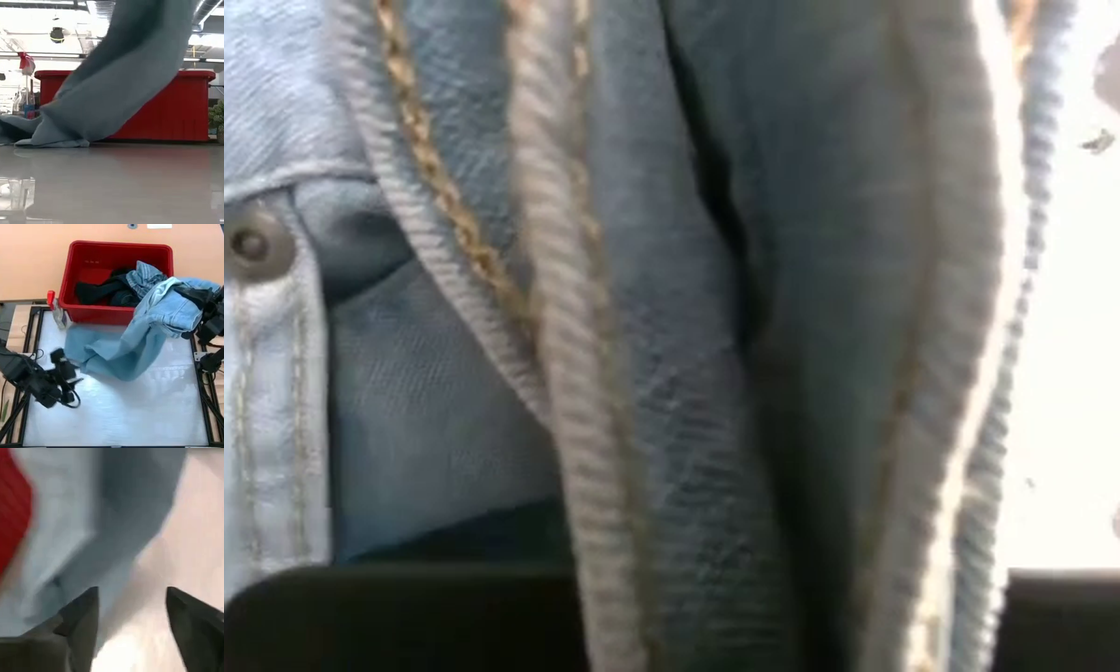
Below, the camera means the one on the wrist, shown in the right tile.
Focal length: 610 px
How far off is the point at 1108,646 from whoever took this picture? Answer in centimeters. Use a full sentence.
Measured from the camera, the point at 1108,646 is 3.5 cm away.
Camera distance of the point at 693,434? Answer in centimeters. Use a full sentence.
In camera coordinates, the point at 693,434 has a depth of 6.0 cm.
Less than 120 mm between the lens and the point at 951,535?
yes
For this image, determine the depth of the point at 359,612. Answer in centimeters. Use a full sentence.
The estimated depth of the point at 359,612 from the camera is 3.4 cm.
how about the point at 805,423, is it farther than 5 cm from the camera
yes
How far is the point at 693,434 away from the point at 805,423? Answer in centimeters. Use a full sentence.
The segment joining the point at 693,434 and the point at 805,423 has a length of 1.2 cm.
